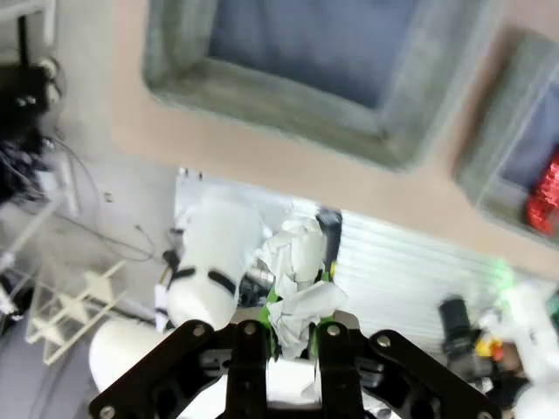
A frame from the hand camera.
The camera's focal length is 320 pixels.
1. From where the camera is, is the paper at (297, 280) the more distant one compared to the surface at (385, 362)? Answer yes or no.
Yes
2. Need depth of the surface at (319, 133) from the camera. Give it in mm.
304 mm
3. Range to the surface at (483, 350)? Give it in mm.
782 mm
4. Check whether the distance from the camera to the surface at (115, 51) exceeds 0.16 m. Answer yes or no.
Yes
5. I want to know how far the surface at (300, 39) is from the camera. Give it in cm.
30.0 cm
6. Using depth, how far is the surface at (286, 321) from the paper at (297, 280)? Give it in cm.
1.8 cm
